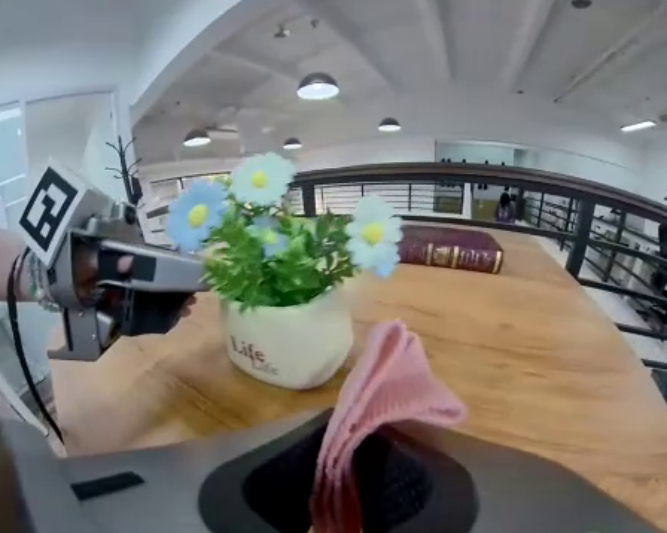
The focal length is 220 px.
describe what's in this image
A gripper holds a pink cloth over a wooden table with a white pot of artificial-looking flowers and a dark red book, while a second gripper device with a black-and-white marker reaches in from the left, in a room with railings and hanging lamps.
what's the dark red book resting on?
The dark red book is lying on the wooden table, behind the flower pot.
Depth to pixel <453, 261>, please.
38.4 centimetres.
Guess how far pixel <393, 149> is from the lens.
522.5 centimetres.
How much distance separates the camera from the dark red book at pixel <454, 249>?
38.1 centimetres.
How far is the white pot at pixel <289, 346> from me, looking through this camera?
16.2 centimetres.
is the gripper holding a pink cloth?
Yes, a pink cloth is held in the gripper at the bottom of the view.
